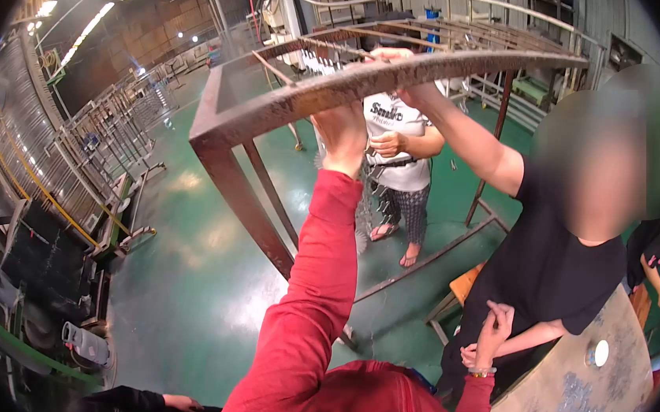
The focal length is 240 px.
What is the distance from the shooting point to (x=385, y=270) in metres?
1.560

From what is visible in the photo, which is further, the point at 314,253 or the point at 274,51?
the point at 274,51

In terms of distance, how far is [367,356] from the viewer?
1.228m

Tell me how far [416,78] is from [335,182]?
0.530 feet

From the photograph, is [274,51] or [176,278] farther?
[176,278]

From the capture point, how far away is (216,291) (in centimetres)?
165.8

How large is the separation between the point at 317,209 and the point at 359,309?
4.337 ft

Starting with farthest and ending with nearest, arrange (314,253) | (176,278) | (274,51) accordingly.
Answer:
1. (176,278)
2. (274,51)
3. (314,253)

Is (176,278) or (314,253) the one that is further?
(176,278)

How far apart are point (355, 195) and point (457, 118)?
21.3 centimetres

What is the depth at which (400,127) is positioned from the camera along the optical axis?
2.802 feet

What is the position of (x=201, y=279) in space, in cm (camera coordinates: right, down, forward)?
(-105.5, 60.0, 172.2)

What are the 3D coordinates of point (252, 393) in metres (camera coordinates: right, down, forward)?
(-0.072, 0.171, 0.163)

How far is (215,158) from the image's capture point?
212 mm

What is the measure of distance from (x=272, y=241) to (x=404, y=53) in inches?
12.57

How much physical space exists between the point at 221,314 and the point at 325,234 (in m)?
1.661

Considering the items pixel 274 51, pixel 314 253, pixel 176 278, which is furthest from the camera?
pixel 176 278

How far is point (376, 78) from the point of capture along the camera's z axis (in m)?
0.220

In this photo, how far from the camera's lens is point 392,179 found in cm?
103.3

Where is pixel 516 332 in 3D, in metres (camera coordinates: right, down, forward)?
(0.534, 0.363, 0.466)

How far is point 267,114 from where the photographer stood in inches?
8.09

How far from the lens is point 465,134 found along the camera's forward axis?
349 mm

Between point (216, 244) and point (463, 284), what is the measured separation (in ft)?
6.145
